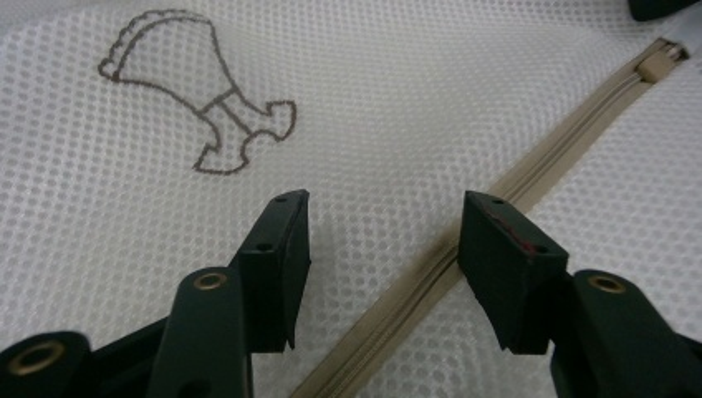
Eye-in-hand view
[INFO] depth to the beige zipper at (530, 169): 12 cm.
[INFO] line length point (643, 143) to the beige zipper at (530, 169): 5 cm.
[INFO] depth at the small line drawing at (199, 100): 15 cm.
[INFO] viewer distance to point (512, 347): 7 cm.
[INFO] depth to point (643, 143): 14 cm.
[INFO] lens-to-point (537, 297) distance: 7 cm.
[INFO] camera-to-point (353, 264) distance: 10 cm.
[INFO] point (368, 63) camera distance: 17 cm.
